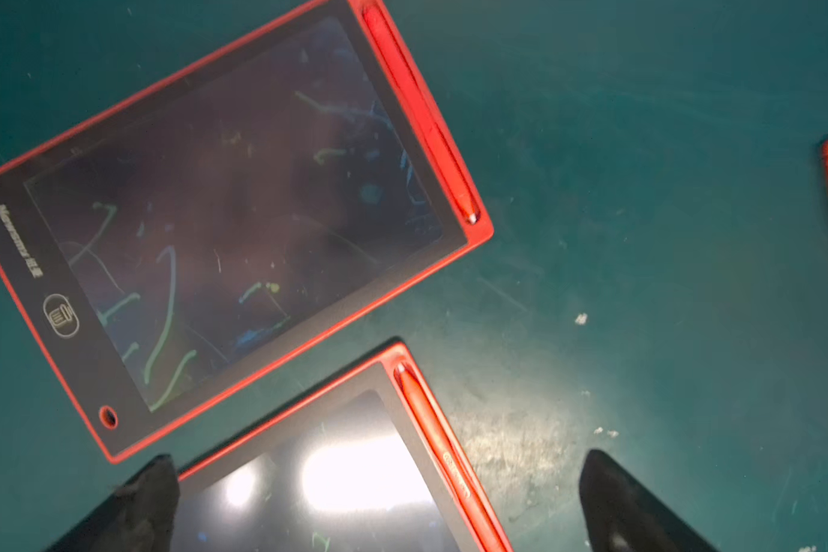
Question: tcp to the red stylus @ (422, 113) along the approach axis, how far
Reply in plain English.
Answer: Moving straight along its axis, the tool tip reaches the level of the red stylus @ (422, 113) after 5.9 inches.

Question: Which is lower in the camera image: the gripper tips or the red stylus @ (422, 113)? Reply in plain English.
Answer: The gripper tips are lower in the camera image.

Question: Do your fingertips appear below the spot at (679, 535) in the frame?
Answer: No.

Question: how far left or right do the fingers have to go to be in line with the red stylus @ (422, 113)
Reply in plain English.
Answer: The off-center distance of the red stylus @ (422, 113) from the gripper centerline is 0.9 inches right.

